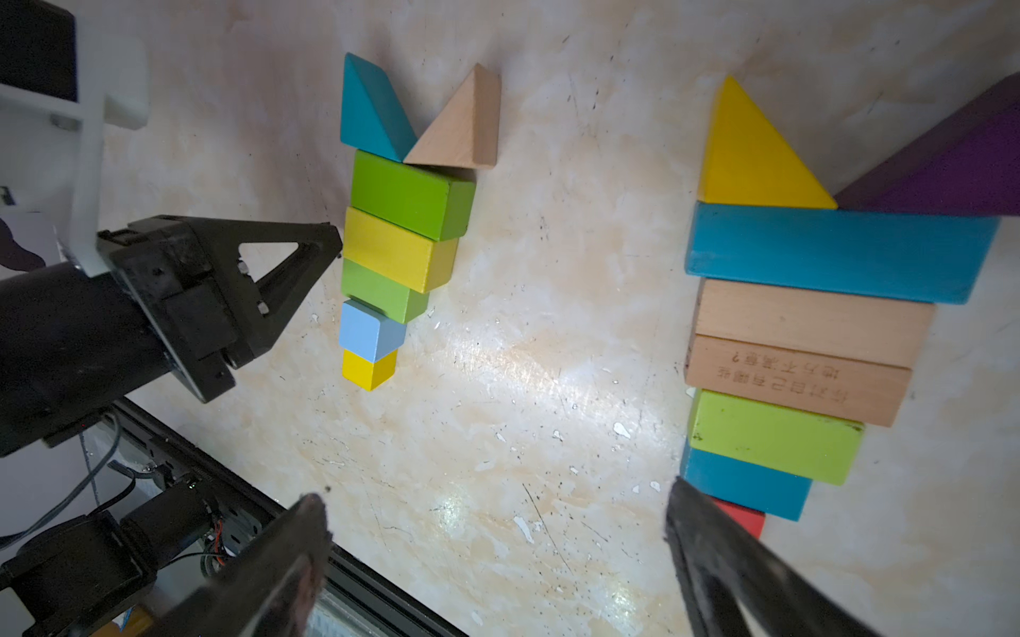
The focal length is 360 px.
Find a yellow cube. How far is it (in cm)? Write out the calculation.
Location: (412, 259)
Endpoints: (343, 237), (451, 269)
Span in the image = √((451 - 343)² + (269 - 237)²) = 113 px
Real span ≈ 6.5 cm
Distance = focal length · real span / span in the image = 360 · 6.5 / 113 = 20.7 cm
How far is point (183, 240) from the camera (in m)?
0.149
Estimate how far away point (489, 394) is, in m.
0.234
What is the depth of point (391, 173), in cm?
18.8
